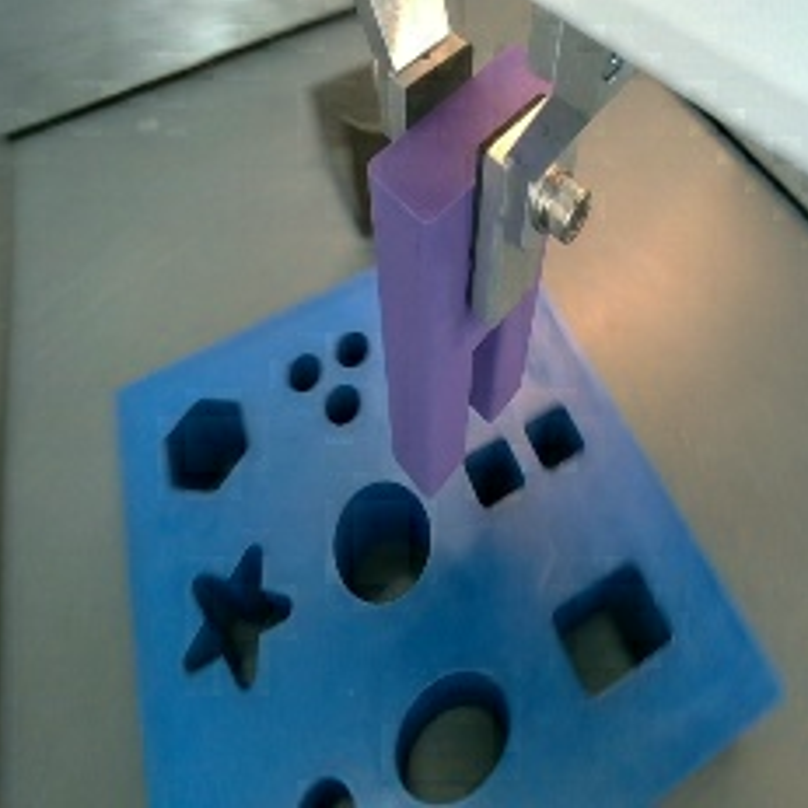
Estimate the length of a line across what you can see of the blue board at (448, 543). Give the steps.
Actual size ≈ 24.4 cm
Edge pixels: (130, 566), (684, 526)
Apparent size = sqrt((684 - 130)^2 + (566 - 526)^2) = 555 px
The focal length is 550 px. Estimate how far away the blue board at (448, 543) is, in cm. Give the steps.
Distance from the camera = focal length * actual size / apparent size = 550 * 24.4 / 555 = 24.2 cm
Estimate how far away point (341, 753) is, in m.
0.203
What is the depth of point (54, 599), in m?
0.285
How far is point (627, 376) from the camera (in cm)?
33.3
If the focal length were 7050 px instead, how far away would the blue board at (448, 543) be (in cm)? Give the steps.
Distance from the camera = focal length * actual size / apparent size = 7050 * 24.4 / 555 = 309.9 cm
